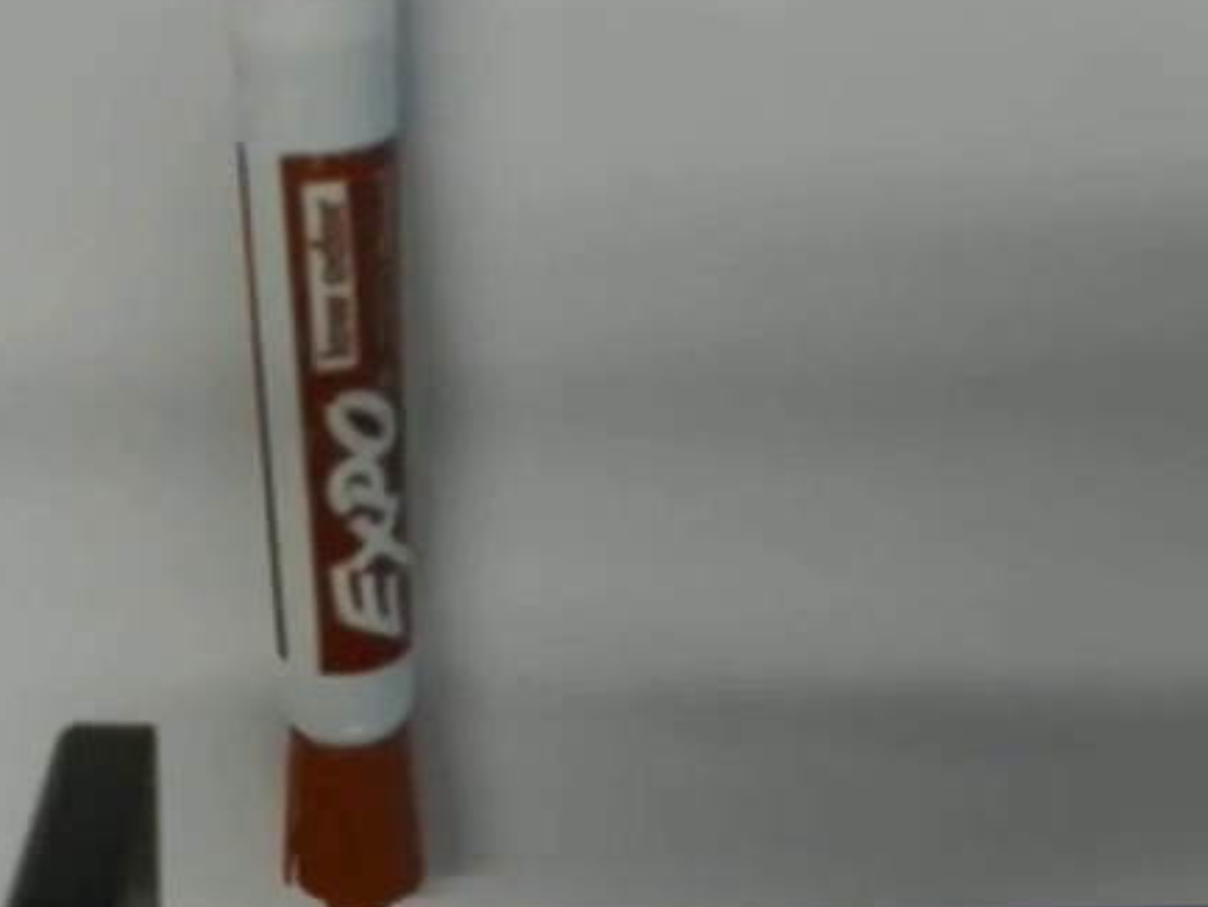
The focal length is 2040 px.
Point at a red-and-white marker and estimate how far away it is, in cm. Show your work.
Location: (313, 18)
Edge pixels: (262, 445), (404, 441)
Size in pixels = √((404 - 262)² + (445 - 441)²) = 142 px
Real size ≈ 1.7 cm
Distance = focal length · real size / size in pixels = 2040 · 1.7 / 142 = 24.4 cm
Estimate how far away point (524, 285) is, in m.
0.247
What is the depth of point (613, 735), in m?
0.276
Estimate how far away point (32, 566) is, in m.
0.263
